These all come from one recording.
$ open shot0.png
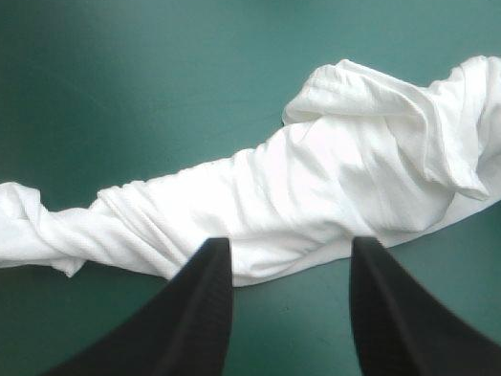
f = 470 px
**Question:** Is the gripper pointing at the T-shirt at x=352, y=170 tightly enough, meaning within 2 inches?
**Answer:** Nope.

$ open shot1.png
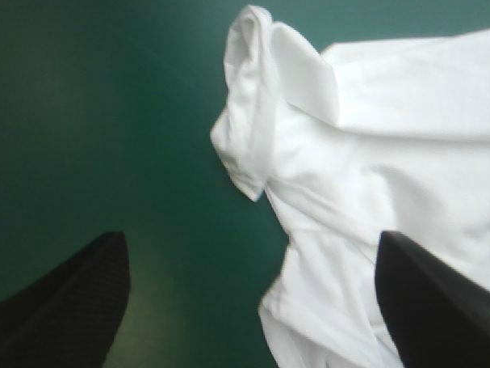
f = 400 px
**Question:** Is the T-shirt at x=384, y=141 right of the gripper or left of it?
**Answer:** Right.

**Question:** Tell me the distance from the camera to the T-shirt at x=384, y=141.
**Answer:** 12.7 inches.

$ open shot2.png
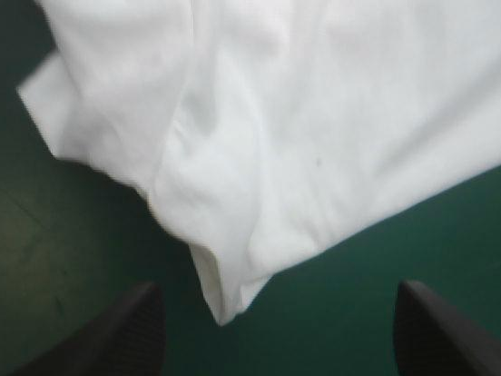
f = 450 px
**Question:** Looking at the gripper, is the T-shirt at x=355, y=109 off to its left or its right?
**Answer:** Right.

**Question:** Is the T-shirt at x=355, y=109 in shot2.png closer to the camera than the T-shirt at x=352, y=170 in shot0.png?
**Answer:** Yep.

